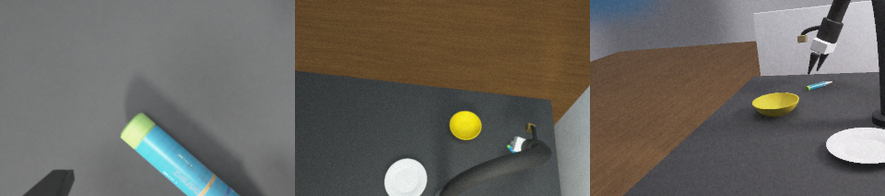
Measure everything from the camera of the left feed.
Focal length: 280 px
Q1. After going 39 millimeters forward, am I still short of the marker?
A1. no

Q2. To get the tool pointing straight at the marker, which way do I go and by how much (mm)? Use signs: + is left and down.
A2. [-9, 28]

